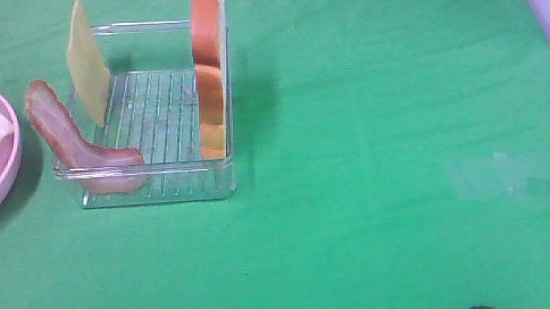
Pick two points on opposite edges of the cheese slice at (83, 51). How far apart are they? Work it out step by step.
Actual size ≈ 9.4 cm
Edge pixels: (71, 12), (104, 119)
Size in the image = √((104 - 71)² + (119 - 12)²) = 112 px
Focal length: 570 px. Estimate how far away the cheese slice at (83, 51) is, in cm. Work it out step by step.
Depth = focal length × actual size / size in the image = 570 × 9.4 / 112 = 47.8 cm
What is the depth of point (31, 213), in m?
0.452
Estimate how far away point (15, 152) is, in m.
0.455
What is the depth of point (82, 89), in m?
0.484
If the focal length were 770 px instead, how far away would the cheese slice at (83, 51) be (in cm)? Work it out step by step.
Depth = focal length × actual size / size in the image = 770 × 9.4 / 112 = 64.6 cm
